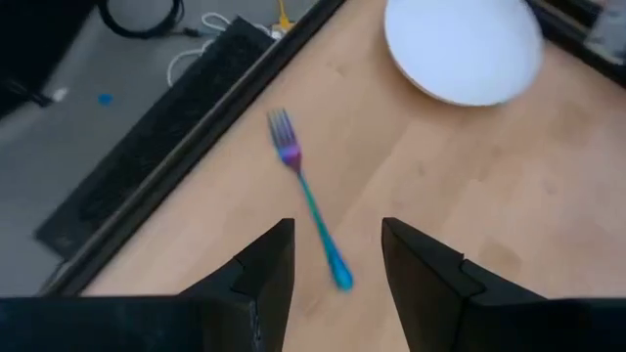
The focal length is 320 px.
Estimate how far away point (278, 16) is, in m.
1.388
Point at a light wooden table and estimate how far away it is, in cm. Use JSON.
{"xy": [469, 196], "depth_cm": 35.4}
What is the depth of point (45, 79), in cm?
116.9
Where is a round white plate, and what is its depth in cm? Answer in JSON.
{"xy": [465, 46], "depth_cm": 39.6}
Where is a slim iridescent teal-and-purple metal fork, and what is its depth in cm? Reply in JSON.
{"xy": [334, 262], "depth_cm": 32.0}
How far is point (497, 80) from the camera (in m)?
0.381
